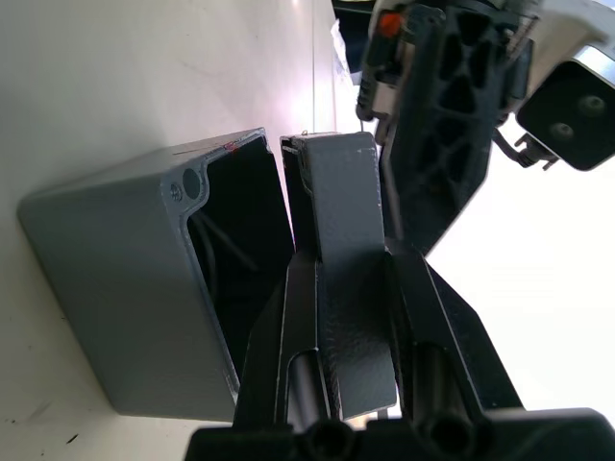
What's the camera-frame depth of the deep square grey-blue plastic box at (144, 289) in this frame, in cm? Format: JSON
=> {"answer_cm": 10}
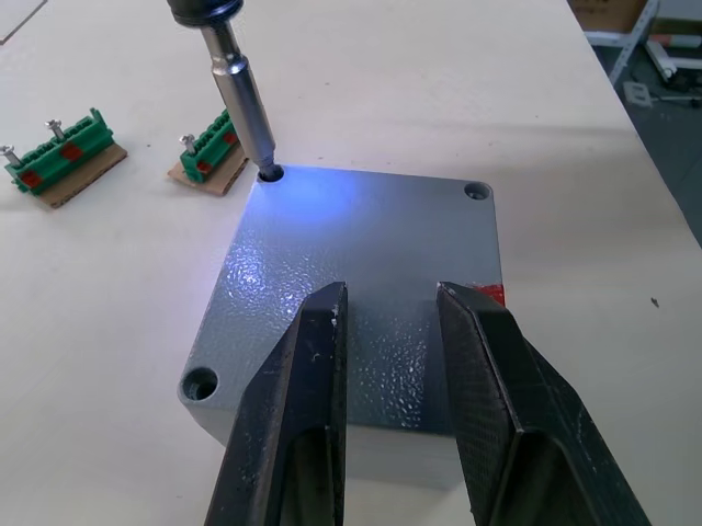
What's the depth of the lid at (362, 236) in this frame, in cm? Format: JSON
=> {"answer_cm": 11}
